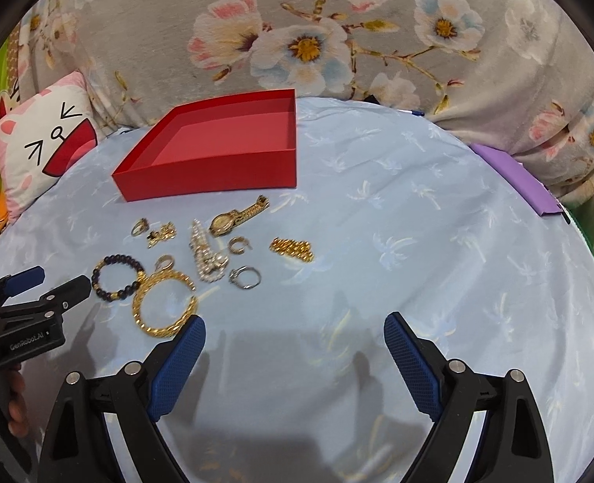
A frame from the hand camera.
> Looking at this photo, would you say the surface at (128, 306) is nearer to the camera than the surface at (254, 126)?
yes
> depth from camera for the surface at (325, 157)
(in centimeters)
That's 33.1 centimetres.
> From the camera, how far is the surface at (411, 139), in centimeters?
It's about 37.7 centimetres away.
